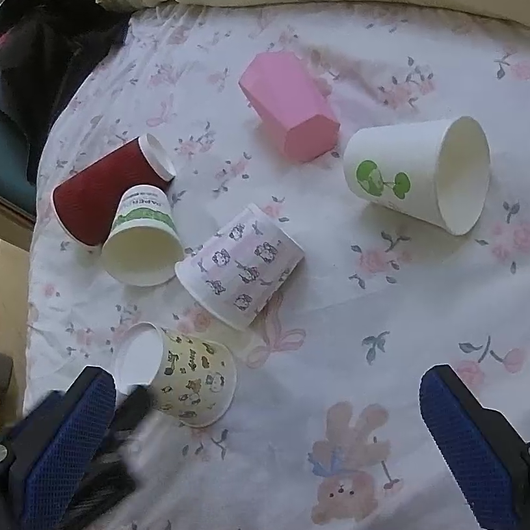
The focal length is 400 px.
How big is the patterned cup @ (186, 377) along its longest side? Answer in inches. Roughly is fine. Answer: About 3 inches.
